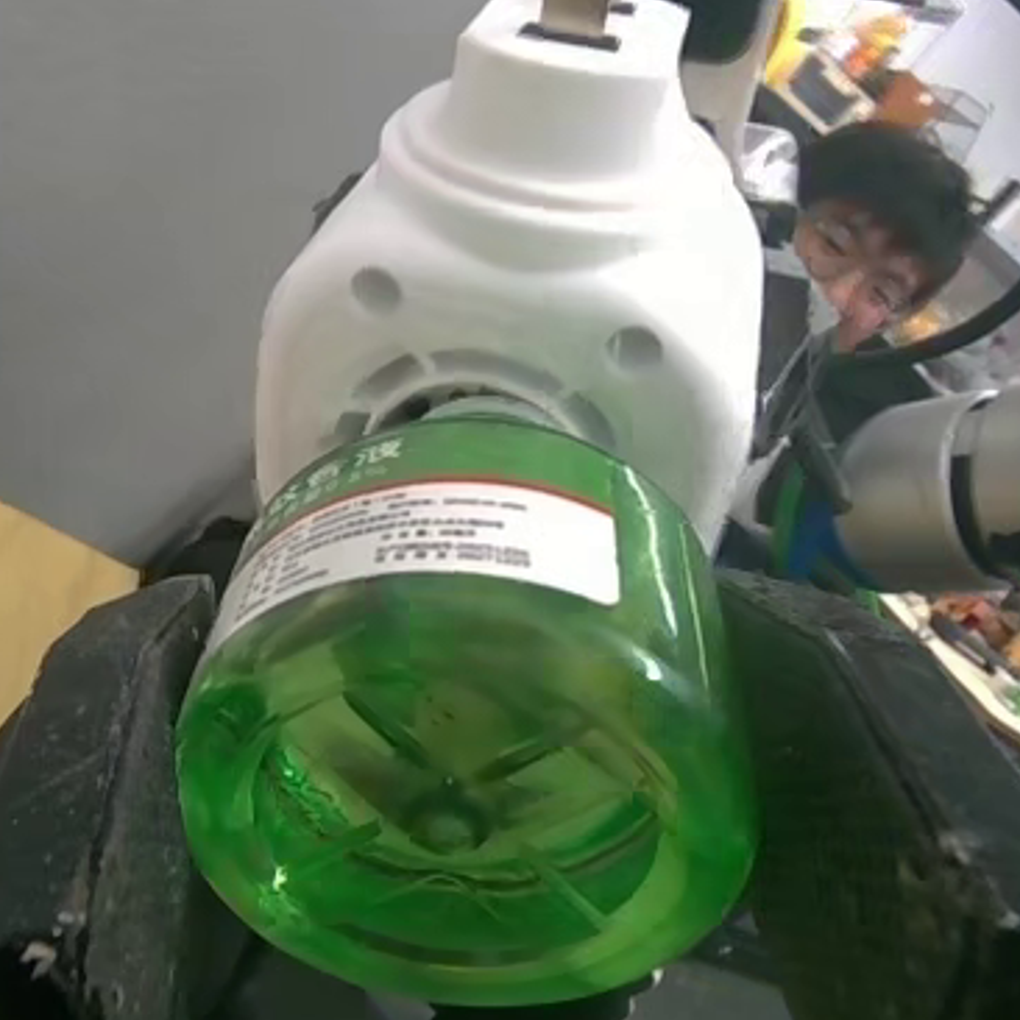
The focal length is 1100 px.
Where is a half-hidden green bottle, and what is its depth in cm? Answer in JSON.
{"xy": [466, 767], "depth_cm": 8.2}
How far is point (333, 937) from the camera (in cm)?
9.1
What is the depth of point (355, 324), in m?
0.106
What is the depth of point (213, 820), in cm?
8.6
